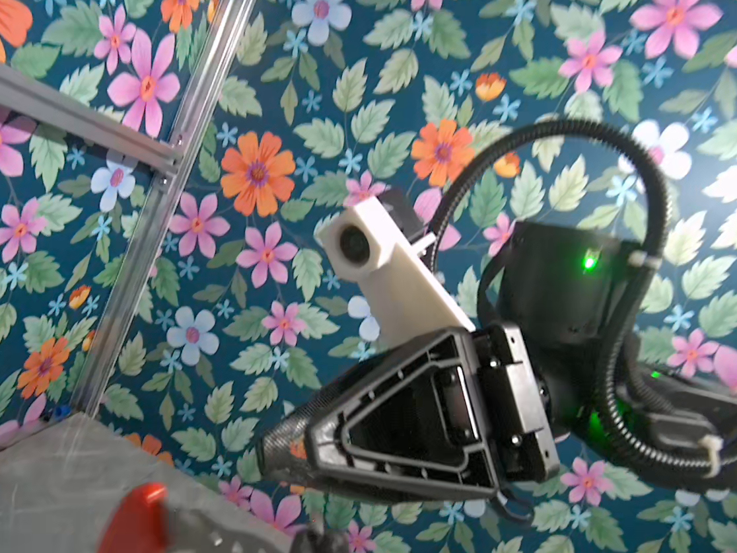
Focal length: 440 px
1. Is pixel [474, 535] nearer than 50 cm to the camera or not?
No
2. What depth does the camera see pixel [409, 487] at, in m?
0.168 m
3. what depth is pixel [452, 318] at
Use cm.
22.7 cm
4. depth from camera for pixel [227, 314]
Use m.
0.687 m
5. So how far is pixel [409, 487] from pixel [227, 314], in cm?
57.4 cm
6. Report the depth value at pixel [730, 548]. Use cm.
67.0 cm
